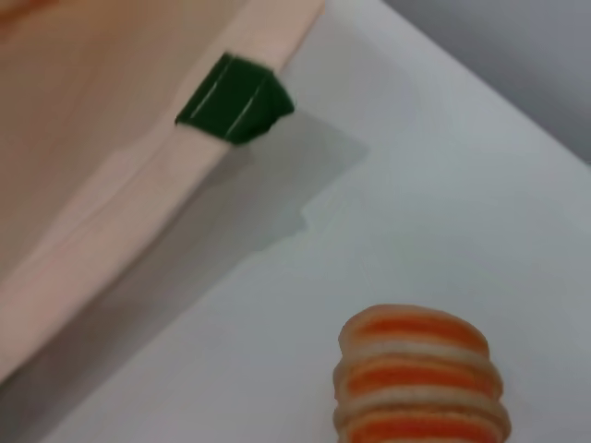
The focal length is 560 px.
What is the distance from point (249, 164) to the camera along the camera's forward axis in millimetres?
330

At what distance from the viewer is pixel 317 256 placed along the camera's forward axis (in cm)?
30.3

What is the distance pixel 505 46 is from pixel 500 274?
0.593 feet

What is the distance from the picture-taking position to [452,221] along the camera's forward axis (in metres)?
0.319

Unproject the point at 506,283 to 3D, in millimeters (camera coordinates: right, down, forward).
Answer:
(110, 33, 301)

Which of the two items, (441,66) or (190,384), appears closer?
(190,384)

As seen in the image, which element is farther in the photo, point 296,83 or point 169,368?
point 296,83

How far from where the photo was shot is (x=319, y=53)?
379mm

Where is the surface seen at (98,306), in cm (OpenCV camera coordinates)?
(-10.2, 4.2, 28.2)

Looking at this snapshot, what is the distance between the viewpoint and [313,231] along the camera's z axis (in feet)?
1.018

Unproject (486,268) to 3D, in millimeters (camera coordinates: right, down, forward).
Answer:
(100, 25, 305)

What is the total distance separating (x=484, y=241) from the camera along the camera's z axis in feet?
1.029

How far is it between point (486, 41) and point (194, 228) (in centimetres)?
25.6

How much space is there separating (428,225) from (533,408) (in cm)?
10.6

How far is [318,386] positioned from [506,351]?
97mm

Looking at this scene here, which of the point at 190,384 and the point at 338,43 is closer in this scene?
the point at 190,384

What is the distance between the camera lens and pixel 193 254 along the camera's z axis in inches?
11.77

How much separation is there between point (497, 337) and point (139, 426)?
0.585ft

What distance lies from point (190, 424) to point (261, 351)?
46 mm

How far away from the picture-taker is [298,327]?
0.927 feet

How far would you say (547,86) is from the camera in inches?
14.96
